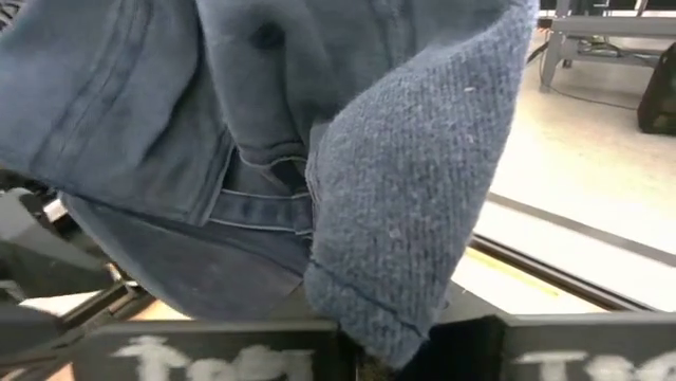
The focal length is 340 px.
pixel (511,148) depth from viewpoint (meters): 2.2
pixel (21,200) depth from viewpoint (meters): 0.2
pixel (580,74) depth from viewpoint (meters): 2.9
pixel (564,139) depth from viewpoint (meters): 2.2
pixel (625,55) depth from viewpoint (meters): 2.5
